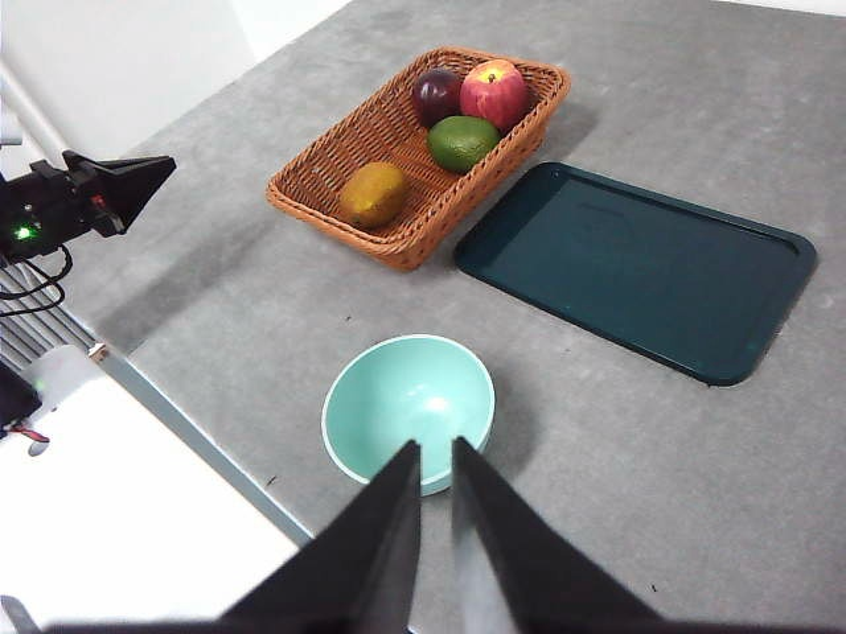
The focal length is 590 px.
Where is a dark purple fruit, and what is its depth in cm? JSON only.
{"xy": [436, 93], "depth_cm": 61.9}
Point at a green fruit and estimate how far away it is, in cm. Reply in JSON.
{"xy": [459, 141], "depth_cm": 57.4}
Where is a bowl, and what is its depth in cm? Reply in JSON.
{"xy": [418, 388], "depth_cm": 45.4}
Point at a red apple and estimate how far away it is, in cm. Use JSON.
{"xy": [495, 93], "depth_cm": 58.5}
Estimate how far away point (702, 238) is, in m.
0.51
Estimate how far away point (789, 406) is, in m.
0.41
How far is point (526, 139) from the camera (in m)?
0.59
